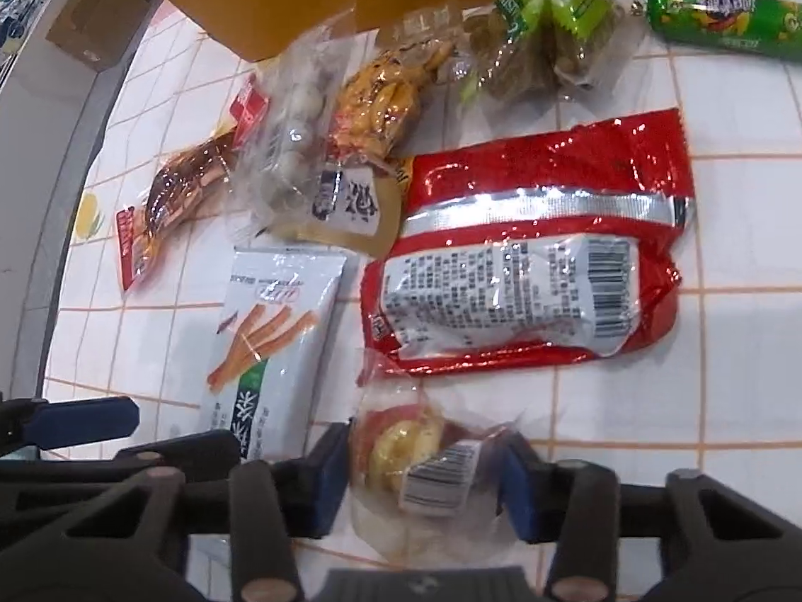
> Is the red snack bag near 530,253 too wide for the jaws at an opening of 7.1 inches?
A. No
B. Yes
A
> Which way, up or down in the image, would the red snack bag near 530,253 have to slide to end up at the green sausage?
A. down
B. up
B
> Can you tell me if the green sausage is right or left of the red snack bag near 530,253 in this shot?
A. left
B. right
B
